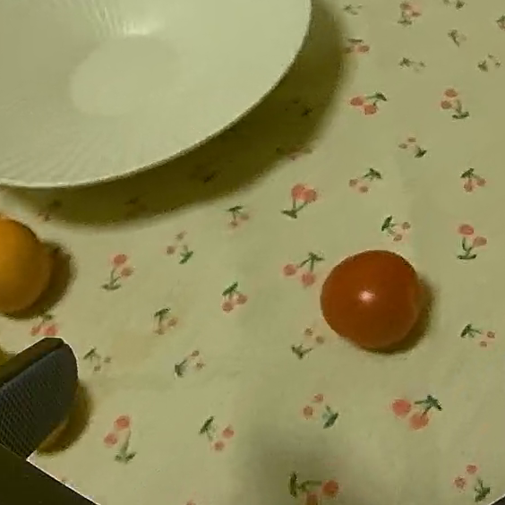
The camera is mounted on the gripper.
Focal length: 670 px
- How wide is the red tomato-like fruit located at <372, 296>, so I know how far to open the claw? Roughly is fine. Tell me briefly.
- Looks like 4 centimetres.
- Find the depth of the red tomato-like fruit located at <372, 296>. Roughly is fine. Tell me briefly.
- Roughly 23 centimetres from the viewpoint.
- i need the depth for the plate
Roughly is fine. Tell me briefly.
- About 38 centimetres.
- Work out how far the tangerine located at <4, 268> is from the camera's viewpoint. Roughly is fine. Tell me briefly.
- Approximately 26 centimetres.
